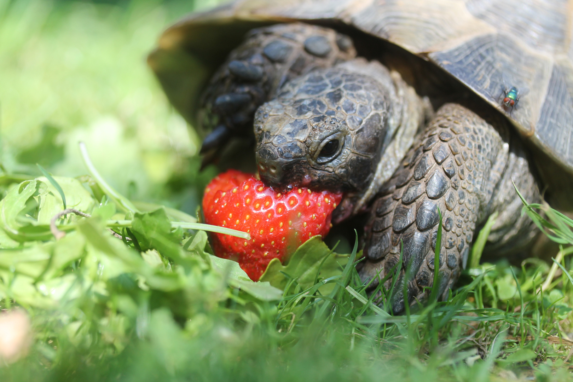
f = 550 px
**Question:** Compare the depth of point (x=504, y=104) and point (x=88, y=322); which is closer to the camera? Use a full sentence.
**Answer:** Between point (x=504, y=104) and point (x=88, y=322), the one more in the foreground is point (x=88, y=322).

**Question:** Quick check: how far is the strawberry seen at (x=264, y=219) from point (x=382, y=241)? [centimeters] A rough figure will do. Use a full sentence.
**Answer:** Between the strawberry seen at (x=264, y=219) and point (x=382, y=241), the distance is 3 cm.

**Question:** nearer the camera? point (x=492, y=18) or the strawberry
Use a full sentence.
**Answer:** Comparing point (x=492, y=18) with the strawberry, the nearer to the camera is the strawberry.

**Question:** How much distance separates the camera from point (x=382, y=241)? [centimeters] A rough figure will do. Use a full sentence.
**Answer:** The camera sees point (x=382, y=241) at a depth of 14 cm.

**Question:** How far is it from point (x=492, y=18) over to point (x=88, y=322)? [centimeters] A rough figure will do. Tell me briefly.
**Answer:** Straight-line distance, point (x=492, y=18) to point (x=88, y=322): 14 cm.

